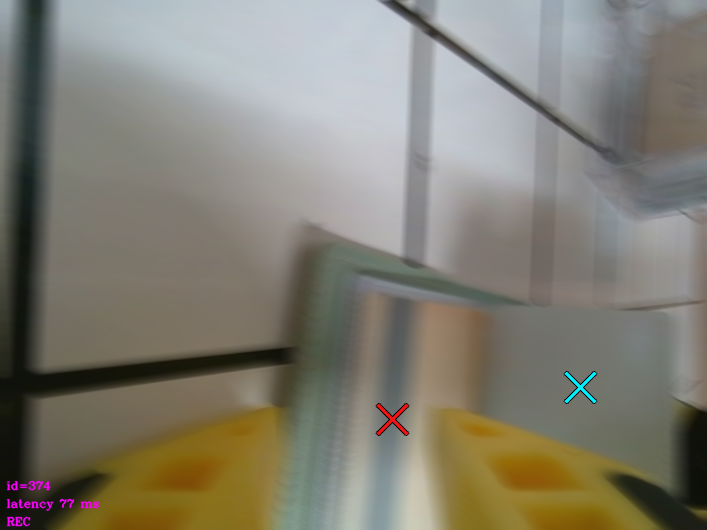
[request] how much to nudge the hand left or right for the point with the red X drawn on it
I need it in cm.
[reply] right by 1.0
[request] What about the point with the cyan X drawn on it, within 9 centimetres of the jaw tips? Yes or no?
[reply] Yes.
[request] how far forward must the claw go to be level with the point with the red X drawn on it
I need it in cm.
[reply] 2.4
